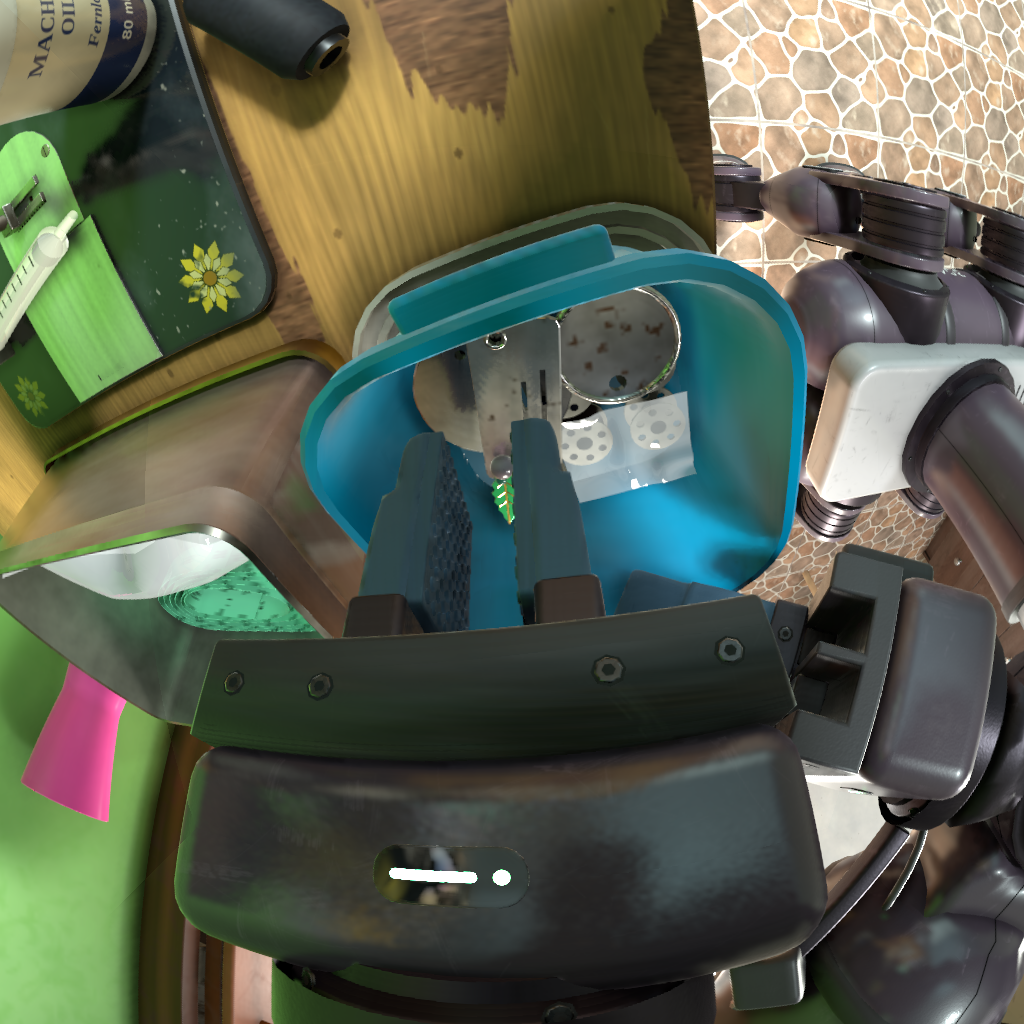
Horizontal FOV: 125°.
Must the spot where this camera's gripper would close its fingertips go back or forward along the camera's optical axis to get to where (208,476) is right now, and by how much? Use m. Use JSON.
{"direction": "back", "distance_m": 0.029}

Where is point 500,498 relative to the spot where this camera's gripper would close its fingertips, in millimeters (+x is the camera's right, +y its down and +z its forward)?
(2, 4, 43)

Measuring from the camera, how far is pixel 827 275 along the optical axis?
355mm

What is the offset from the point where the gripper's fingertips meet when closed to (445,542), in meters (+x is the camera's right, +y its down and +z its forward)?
(-0.009, 0.016, -0.024)

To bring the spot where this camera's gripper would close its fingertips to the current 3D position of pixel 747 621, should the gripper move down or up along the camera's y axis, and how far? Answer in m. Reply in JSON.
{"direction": "down", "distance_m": 0.026}

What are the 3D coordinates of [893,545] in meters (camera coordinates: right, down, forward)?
(1.620, 0.142, 1.520)

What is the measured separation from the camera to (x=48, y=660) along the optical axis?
26.0cm

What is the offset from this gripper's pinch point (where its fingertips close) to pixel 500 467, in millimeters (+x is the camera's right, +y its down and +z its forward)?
(3, -5, 24)

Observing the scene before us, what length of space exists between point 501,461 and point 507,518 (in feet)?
0.109

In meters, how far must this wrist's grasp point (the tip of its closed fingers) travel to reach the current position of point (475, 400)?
0.029

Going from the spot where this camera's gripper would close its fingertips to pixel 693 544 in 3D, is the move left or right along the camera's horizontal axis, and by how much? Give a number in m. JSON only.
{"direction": "right", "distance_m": 0.072}

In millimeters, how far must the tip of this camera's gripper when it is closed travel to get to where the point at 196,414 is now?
105

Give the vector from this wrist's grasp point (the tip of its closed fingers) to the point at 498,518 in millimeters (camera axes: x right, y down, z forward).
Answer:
(1, 12, 61)

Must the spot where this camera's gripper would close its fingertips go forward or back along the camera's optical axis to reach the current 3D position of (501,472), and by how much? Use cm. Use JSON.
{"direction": "forward", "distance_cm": 2.4}

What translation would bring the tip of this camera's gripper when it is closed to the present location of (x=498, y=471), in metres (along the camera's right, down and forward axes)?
(0.002, -0.004, 0.024)

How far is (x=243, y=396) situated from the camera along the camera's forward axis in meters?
0.130

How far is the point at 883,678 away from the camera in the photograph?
78 millimetres

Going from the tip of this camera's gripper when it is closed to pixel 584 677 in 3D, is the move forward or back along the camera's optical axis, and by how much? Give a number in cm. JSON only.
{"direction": "back", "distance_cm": 7.0}
